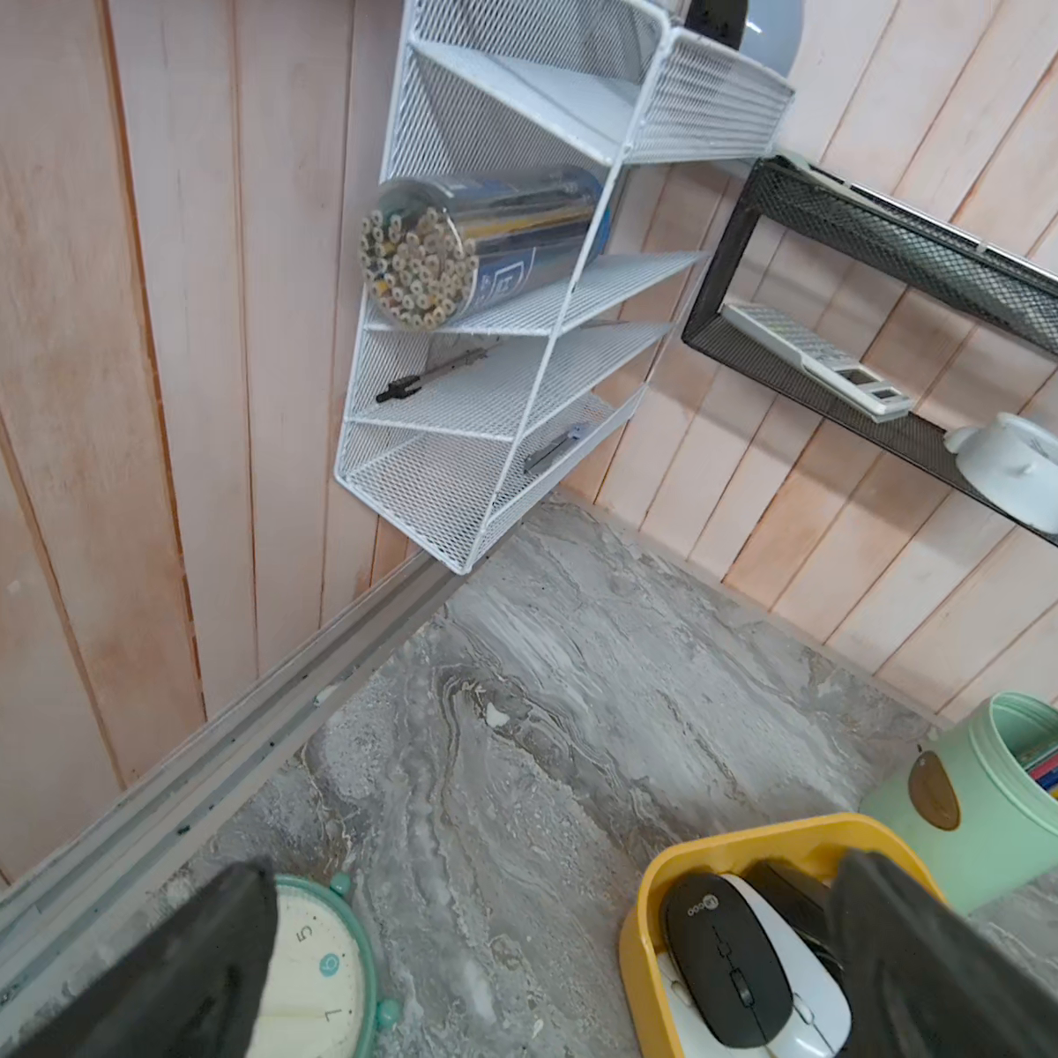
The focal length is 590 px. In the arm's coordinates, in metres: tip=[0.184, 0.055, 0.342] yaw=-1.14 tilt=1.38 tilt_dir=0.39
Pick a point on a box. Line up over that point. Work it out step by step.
Box: pixel (640, 914)
Spot straight below the gripper: below the picture
Gap right in the picture ≈ 0.116 m
Gap up in the picture ≈ 0.112 m
Picture right, in the arm's axes = (cos(yaw), sin(yaw)) = (cos(-1.14), sin(-1.14)) = (0.418, -0.909)
Picture up, in the arm's axes = (-sin(yaw), cos(yaw)) = (0.909, 0.418)
Move = gap right · picture right + gap up · picture up = 0.116 · (0.418, -0.909) + 0.112 · (0.909, 0.418) = (0.150, -0.059) m
Target = tip + move = (0.184, 0.055) + (0.150, -0.059) = (0.334, -0.004) m
Distance to move = √(0.150² + (-0.059)²) = 0.161 m
Lined up before moving (within 0.02 m)? 0.161 ≥ 0.02, so no
